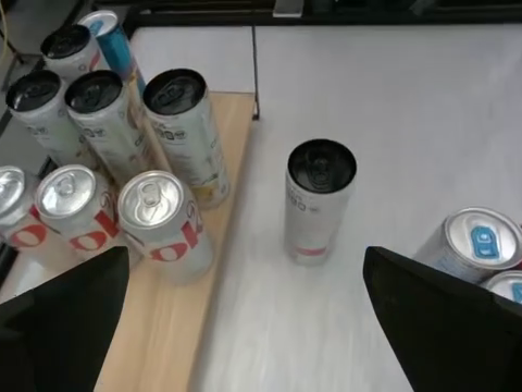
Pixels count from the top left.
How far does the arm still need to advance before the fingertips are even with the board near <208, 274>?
9 in.
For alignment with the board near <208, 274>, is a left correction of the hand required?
Yep.
